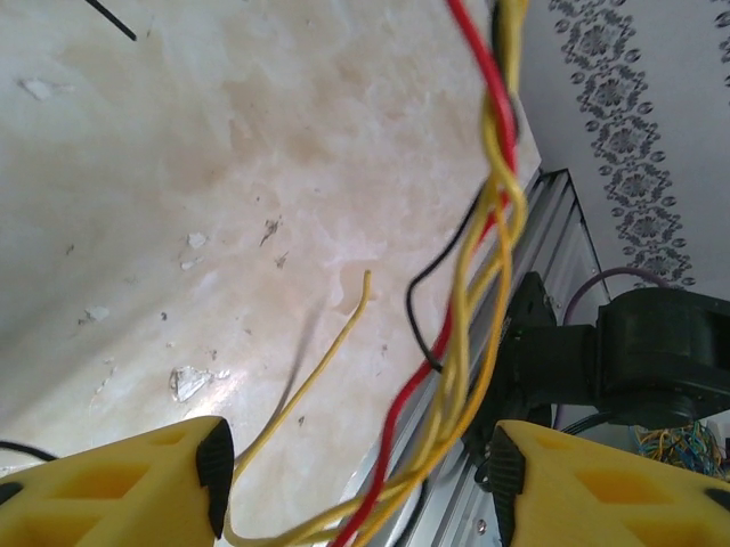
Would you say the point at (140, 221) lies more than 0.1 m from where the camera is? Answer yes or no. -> Yes.
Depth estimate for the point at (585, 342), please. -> Approx. 0.328 m.
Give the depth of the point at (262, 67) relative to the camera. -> Approx. 0.223 m.
